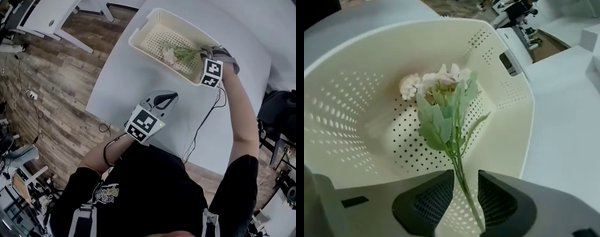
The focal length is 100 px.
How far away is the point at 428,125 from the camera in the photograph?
0.434 feet

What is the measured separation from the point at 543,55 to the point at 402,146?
244.9cm

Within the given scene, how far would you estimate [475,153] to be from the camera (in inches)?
9.74

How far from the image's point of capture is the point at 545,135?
0.542 meters

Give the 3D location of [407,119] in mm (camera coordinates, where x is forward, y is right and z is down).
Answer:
(204, -91, 3)

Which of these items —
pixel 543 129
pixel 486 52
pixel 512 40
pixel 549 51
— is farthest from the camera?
pixel 549 51

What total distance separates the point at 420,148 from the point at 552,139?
2.628 feet

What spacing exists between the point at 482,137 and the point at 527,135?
12.7 centimetres

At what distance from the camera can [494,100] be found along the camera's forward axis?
327mm

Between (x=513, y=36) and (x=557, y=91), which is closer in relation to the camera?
(x=557, y=91)

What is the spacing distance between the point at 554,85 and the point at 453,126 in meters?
1.275

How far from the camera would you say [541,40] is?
1703mm

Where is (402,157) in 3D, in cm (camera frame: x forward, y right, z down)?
(18.5, -10.0, 7.6)

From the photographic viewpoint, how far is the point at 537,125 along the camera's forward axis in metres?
0.655

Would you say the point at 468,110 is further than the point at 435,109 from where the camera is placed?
Yes

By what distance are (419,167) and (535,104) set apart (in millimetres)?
1117

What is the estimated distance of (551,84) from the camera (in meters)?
0.750

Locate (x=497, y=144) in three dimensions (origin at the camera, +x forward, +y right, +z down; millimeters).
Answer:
(212, 105, 61)

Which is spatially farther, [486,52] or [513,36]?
[513,36]

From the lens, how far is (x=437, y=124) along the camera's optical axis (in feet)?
0.421

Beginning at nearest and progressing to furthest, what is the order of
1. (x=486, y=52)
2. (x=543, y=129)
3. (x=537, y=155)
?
(x=486, y=52), (x=537, y=155), (x=543, y=129)

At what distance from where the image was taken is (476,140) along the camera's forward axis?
27.5 centimetres

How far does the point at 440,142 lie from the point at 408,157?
0.343 ft
